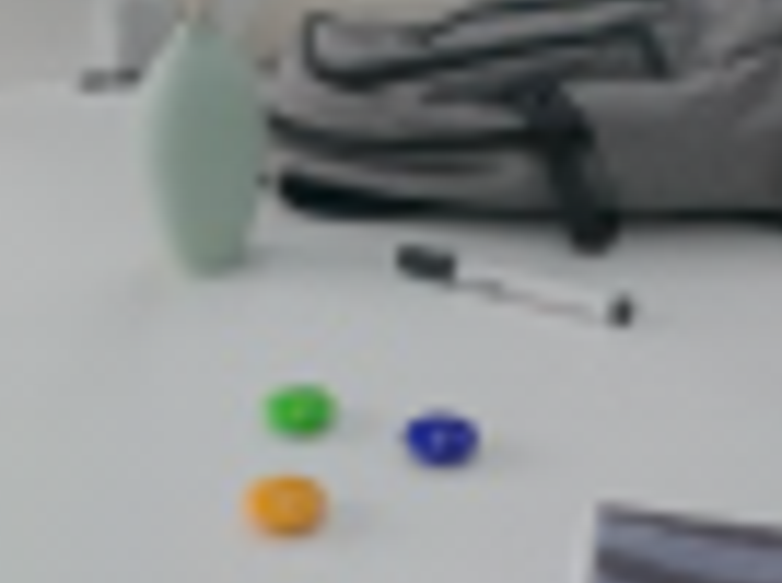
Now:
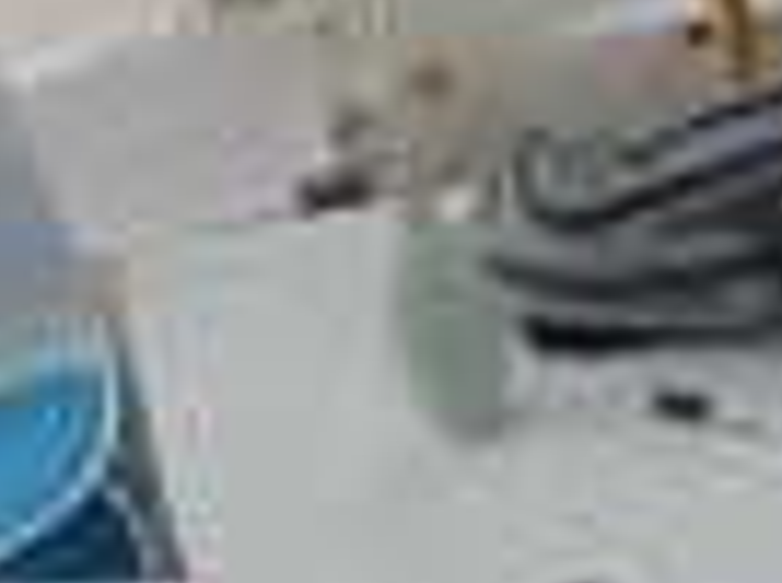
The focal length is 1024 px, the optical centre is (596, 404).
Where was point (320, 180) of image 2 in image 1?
[101, 71]
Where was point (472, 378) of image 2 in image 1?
[222, 210]
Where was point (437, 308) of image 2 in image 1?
[200, 126]
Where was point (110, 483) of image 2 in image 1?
out of view
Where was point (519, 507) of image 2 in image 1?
[247, 328]
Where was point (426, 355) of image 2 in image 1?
[179, 169]
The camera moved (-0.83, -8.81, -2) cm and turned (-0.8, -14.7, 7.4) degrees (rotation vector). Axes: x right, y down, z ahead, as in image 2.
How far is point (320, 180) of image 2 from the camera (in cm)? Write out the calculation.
Same point in image 1: (101, 71)
Lens distortion: too large to triangulate
Depth by eye: about 149.7 cm
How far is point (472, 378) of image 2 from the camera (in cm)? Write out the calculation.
Same point in image 1: (222, 210)
Lens distortion: too large to triangulate
Depth by eye: about 59.9 cm
